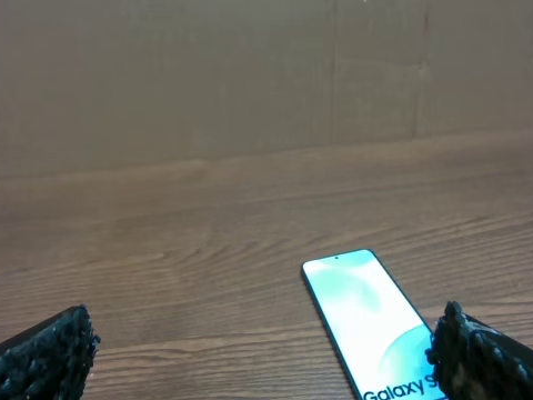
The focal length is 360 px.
To point right at the phone, the image-frame shift for the gripper is down.
Ignoring sideways offset, the phone is ahead of the fingertips along the approach axis by 135 millimeters.
To be in line with the phone, the fingertips should slide 85 millimeters to the right.
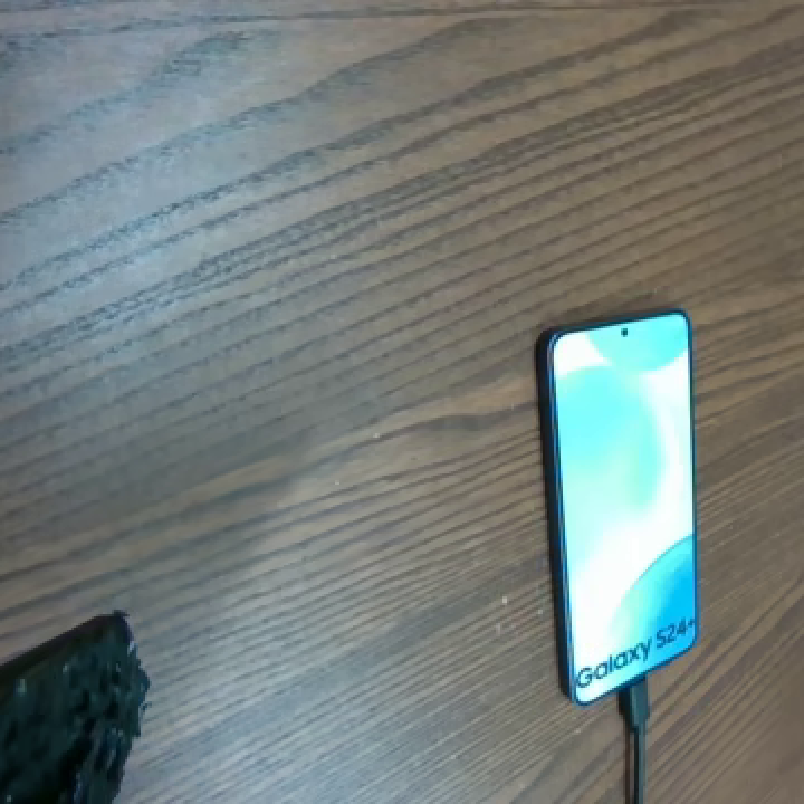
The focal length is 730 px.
Ignoring sideways offset, the phone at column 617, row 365 is ahead of the fingertips along the approach axis by 190 millimeters.
To be in line with the phone, the fingertips should slide 47 millimeters to the right.
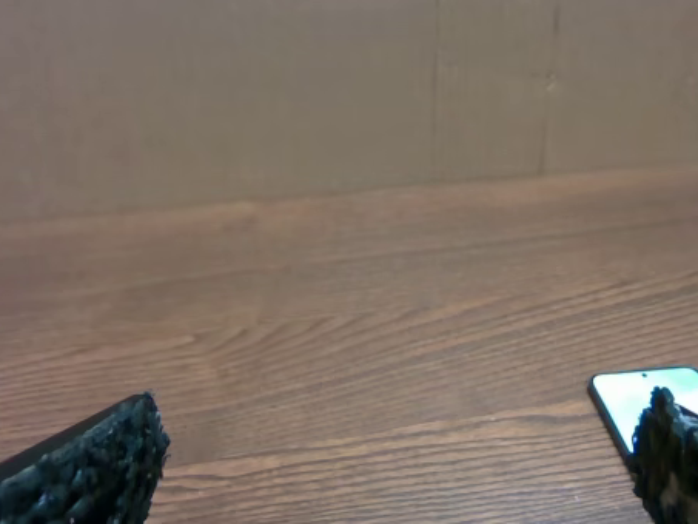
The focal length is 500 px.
Ignoring sideways offset, the phone is ahead of the fingertips along the approach axis by 174 millimeters.
To be in line with the phone, the fingertips should slide 134 millimeters to the right.
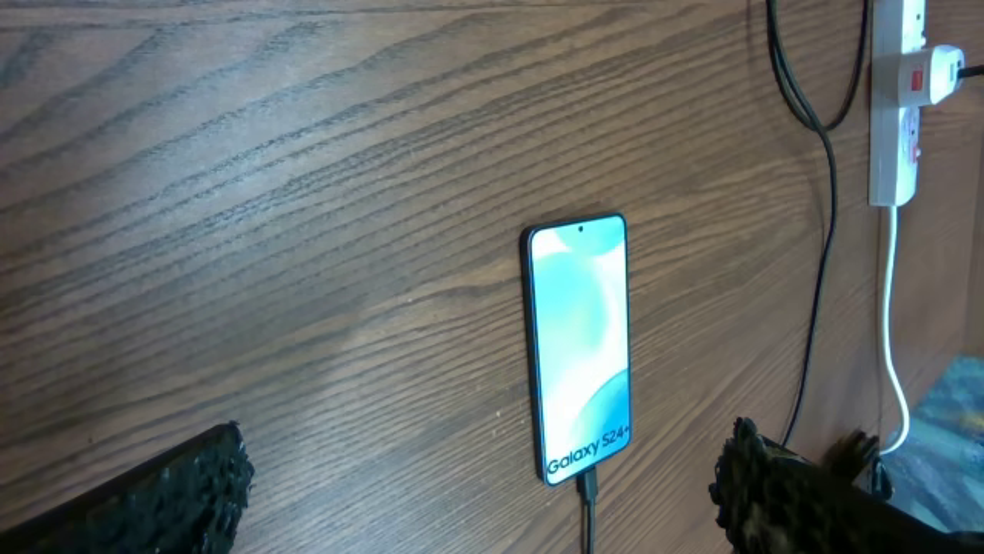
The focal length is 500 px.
Ignoring sideways offset, the phone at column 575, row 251 is ahead of the fingertips along the approach axis by 190 millimeters.
To be in line with the phone, the fingertips should slide 47 millimeters to the right.
